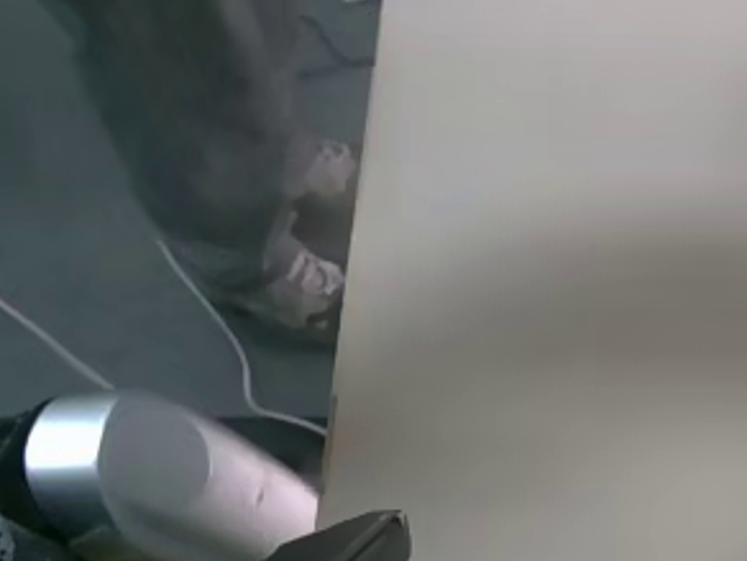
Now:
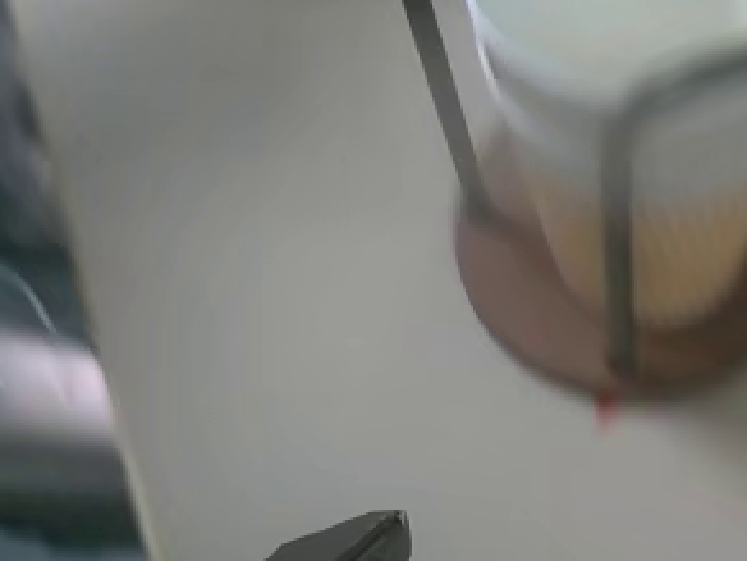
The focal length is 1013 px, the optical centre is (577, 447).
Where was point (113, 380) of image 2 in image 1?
hidden
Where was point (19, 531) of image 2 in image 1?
out of view
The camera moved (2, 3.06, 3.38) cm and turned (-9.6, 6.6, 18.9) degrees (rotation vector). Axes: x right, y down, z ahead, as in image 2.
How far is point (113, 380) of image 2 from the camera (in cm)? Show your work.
In image 1: hidden, so can't triangulate
Depth by eye ≈ 30.5 cm
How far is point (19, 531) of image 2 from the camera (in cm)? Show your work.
In image 1: out of view, so can't triangulate
Depth by eye ≈ 47.9 cm
